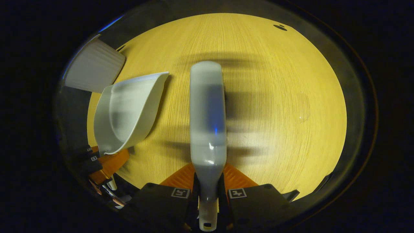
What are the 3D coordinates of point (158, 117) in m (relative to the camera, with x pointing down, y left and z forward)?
(-0.003, 0.083, 0.160)

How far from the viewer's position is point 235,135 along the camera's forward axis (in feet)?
0.442

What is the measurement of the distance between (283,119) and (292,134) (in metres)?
0.033

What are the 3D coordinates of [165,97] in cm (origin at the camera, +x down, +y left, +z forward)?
(-4.1, 7.2, 16.0)

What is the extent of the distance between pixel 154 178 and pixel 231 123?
19.1 centimetres

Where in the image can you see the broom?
(207, 113)

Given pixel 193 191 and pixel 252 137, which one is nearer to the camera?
pixel 193 191

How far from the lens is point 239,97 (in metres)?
0.136

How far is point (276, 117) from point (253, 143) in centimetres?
5.2

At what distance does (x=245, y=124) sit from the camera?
133mm

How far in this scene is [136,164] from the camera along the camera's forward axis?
166 mm

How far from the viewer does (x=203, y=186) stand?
9.2 centimetres

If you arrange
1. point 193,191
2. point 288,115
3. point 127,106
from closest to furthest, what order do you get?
point 193,191, point 288,115, point 127,106

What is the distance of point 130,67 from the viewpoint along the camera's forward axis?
192 mm

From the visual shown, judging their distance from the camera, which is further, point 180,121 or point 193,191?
point 180,121

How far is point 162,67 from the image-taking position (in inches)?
6.59

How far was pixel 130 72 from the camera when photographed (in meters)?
0.189
